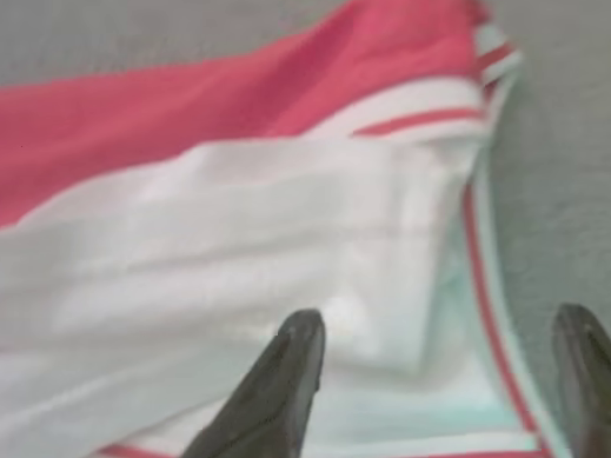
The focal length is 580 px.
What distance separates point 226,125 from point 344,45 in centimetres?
4.2

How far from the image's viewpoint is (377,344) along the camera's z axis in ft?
0.477

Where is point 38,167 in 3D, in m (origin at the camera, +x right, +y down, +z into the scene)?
(-0.077, -0.017, 0.192)

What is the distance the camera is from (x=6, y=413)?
0.164 metres

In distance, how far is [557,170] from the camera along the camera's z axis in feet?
0.560

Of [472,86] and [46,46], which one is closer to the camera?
[472,86]

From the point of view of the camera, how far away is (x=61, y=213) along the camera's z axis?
169 mm

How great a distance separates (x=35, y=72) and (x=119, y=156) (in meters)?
0.060

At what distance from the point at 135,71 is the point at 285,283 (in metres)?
0.103

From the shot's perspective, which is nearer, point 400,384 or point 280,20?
point 400,384

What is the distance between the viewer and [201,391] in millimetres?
161

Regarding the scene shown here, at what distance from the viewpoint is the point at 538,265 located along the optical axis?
0.162m

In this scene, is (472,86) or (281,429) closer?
(281,429)

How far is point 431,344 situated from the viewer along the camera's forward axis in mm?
154

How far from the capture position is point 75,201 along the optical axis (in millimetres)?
171

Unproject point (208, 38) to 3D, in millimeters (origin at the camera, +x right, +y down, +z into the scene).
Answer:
(-31, -64, 214)

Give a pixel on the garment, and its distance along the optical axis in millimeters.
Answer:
(30, 163), 193 millimeters

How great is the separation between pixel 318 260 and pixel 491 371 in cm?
5.7
